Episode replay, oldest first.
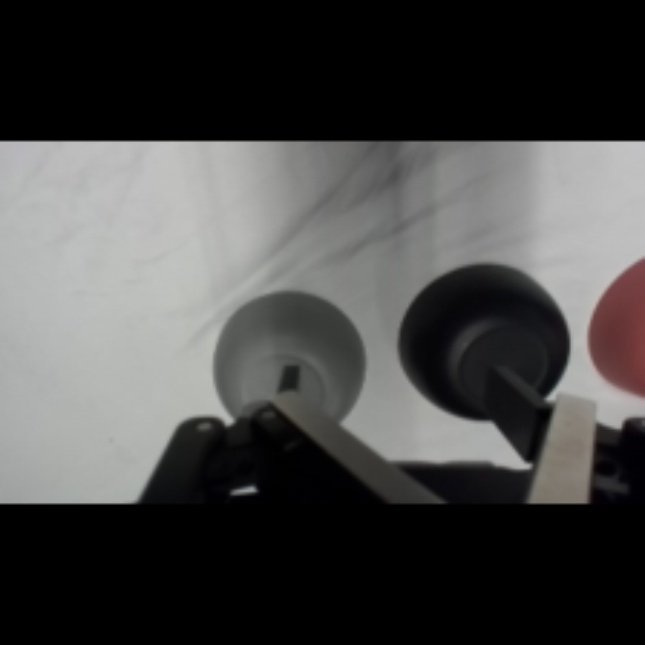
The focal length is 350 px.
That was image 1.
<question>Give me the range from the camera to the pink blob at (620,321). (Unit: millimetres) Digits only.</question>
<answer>364</answer>
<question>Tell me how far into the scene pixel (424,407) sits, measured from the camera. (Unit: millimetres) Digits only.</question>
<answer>422</answer>
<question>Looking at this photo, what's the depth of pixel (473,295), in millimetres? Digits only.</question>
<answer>342</answer>
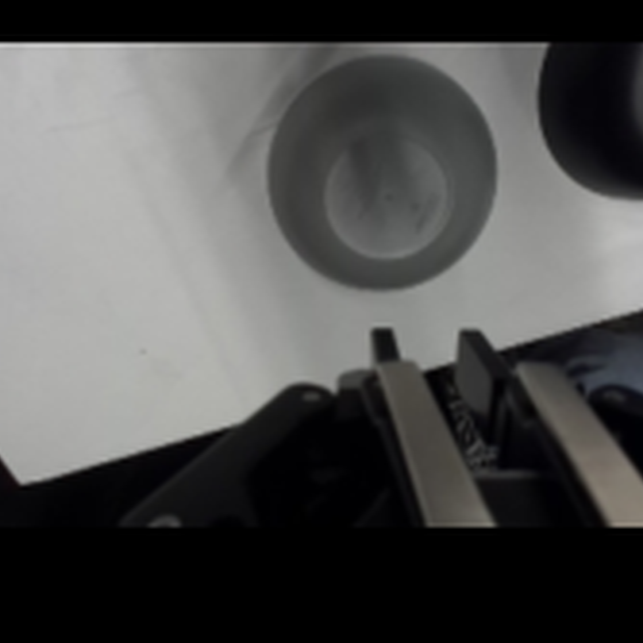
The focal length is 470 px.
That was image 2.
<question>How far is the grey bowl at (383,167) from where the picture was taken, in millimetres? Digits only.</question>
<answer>295</answer>
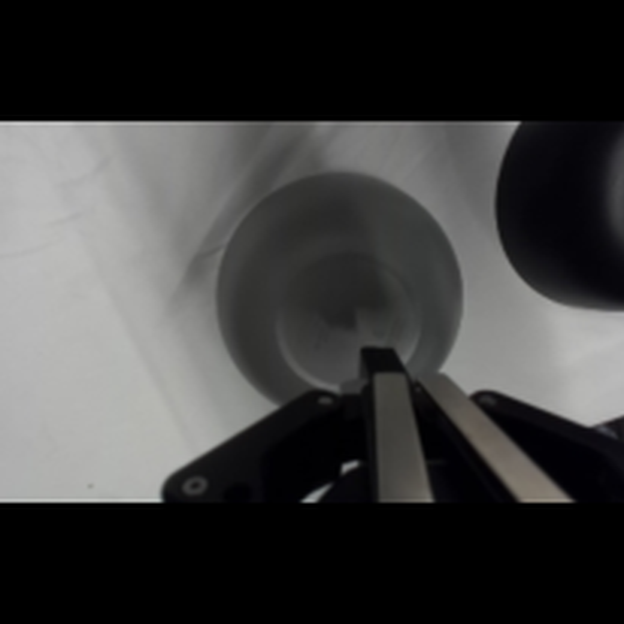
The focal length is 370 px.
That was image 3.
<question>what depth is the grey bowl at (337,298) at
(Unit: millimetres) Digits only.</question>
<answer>208</answer>
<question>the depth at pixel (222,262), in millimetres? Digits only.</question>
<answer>257</answer>
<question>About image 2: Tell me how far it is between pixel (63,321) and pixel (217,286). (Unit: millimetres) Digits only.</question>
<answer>142</answer>
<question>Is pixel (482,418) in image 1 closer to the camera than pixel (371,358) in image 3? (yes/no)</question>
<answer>No.</answer>
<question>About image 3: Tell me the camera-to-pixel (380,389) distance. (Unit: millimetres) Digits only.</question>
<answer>110</answer>
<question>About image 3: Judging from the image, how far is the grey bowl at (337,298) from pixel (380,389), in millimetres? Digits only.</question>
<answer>103</answer>
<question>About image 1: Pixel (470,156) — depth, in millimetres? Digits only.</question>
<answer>334</answer>
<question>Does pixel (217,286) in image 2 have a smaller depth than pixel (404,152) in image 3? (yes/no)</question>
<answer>No.</answer>
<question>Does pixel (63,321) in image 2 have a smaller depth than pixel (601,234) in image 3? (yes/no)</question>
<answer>No.</answer>
